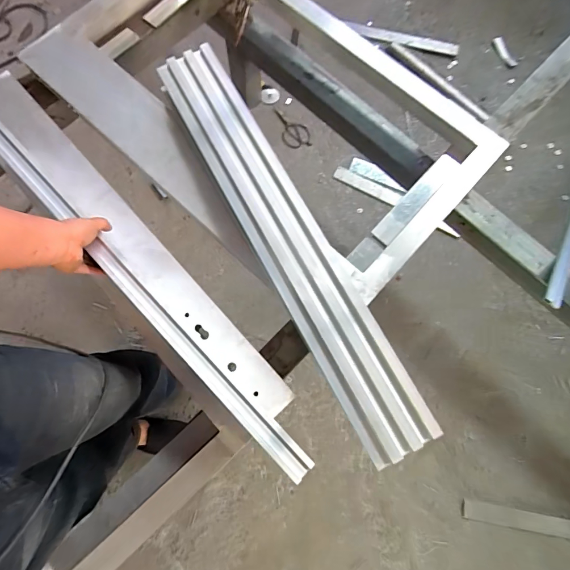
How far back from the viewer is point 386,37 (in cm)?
164.4

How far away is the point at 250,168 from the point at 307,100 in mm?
518

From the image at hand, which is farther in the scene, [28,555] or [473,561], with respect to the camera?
[473,561]

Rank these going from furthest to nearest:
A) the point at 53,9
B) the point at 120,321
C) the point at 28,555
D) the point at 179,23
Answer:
the point at 53,9 > the point at 120,321 > the point at 179,23 > the point at 28,555

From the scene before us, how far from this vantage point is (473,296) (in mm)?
1269

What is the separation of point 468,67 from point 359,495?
5.837 feet

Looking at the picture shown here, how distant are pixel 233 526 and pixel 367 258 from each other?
0.90 metres

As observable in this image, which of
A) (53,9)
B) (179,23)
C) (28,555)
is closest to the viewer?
(28,555)

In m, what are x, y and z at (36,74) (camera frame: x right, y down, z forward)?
(-0.592, -0.503, 0.862)

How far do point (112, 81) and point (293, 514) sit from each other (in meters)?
1.27

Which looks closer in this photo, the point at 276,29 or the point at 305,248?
the point at 305,248

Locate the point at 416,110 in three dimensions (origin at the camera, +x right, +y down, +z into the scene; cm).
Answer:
(34.1, -45.1, 93.4)

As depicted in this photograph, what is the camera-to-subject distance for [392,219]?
85.5cm

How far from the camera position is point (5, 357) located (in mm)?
484

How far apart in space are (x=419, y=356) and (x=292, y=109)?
3.568ft

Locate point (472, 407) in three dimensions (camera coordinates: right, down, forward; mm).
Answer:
(614, 403, 1186)

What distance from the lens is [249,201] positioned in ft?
2.38

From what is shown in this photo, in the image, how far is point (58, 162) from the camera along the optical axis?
805mm

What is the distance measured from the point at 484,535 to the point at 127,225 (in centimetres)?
132.4

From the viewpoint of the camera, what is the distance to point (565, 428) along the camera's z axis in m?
1.19

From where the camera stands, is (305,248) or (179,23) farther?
(179,23)

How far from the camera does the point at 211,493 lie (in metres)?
1.11

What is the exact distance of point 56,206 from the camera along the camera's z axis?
0.65m
